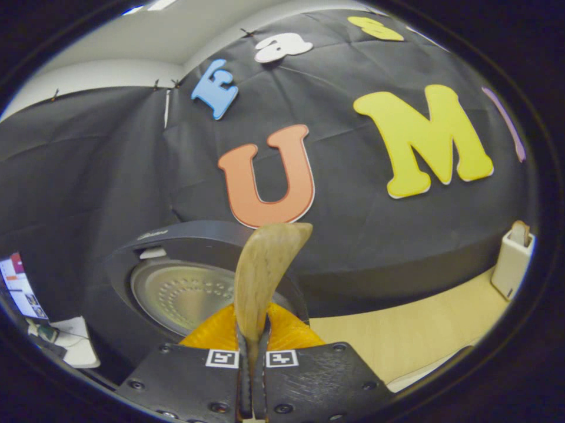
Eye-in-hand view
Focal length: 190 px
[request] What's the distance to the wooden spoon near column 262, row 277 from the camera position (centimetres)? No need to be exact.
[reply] approximately 9 centimeters
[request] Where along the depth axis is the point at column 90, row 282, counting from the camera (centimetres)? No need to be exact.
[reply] approximately 42 centimeters
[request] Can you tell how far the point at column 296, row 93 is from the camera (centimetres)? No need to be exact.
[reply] approximately 51 centimeters
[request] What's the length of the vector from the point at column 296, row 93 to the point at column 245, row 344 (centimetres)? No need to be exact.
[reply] approximately 67 centimeters
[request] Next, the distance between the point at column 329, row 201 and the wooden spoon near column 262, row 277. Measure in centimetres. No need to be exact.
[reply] approximately 44 centimeters
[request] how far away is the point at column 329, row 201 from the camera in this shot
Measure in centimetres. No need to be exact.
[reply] approximately 50 centimeters
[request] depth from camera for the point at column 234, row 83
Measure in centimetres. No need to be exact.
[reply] approximately 61 centimeters
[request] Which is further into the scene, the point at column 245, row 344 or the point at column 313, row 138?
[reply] the point at column 313, row 138
